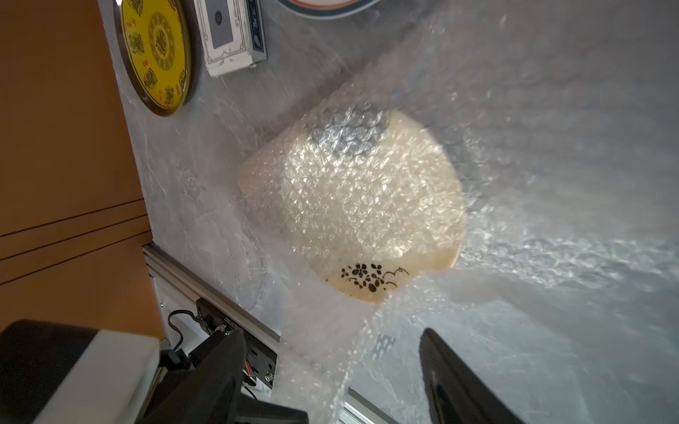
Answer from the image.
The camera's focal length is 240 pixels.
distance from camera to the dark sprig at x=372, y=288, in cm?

20.5 cm.

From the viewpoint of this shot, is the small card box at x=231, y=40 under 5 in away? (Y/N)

N.

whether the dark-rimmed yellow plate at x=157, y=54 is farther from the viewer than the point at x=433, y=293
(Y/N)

Y.

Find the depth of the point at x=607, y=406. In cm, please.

15.4 cm.

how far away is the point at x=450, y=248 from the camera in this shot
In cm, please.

17.5 cm.

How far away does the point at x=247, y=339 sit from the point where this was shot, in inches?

15.1 in.

